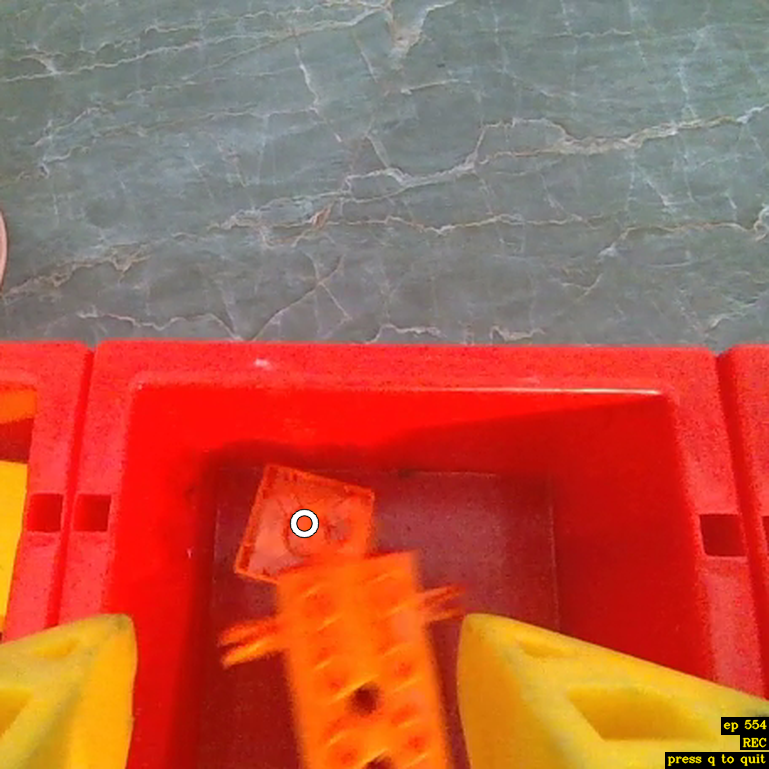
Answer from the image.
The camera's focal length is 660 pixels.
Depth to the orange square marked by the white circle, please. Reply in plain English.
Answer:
The picture puts the orange square marked by the white circle at a depth of 17.5 centimeters.
